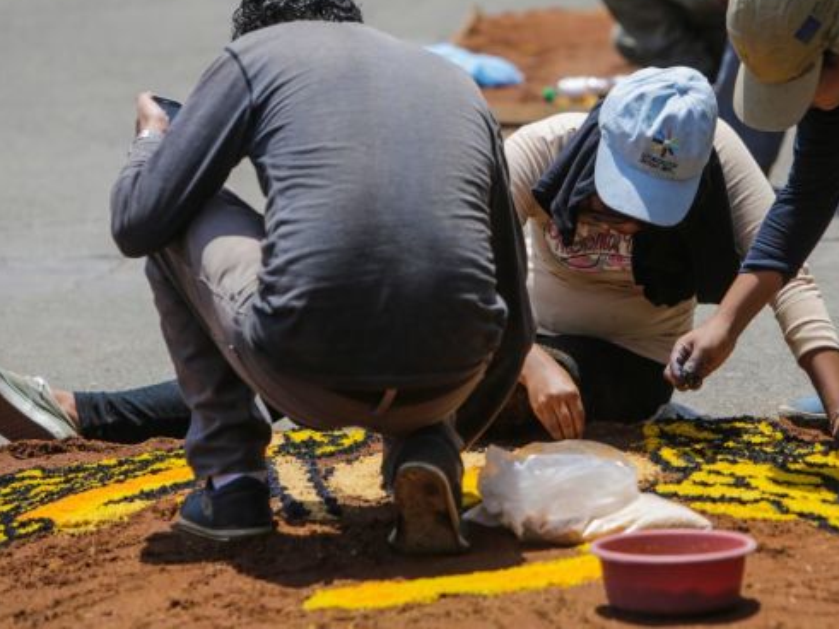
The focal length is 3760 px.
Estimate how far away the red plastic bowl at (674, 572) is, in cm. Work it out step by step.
Endpoints: (592, 549), (755, 549)
Real size ≈ 27.9 cm
Size in pixels = 755 - 592 = 163 px
Distance = focal length · real size / size in pixels = 3760 · 27.9 / 163 = 643.6 cm
